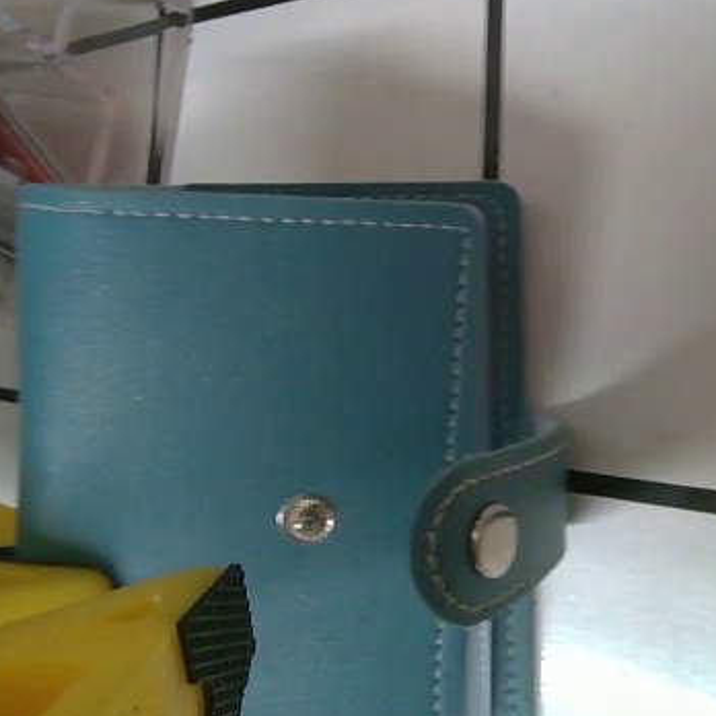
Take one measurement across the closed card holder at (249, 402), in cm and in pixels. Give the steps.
Physical size ≈ 8.9 cm
Edges: (19, 487), (566, 487)
Apparent size = 566 - 19 = 547 px
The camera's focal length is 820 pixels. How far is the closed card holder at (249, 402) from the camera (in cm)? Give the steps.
Depth = focal length * physical size / apparent size = 820 * 8.9 / 547 = 13.3 cm
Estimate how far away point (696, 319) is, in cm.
13.5
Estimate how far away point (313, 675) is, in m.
0.14
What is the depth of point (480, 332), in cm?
12.6
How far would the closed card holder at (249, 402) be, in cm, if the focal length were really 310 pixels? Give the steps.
Depth = focal length * physical size / apparent size = 310 * 8.9 / 547 = 5.0 cm
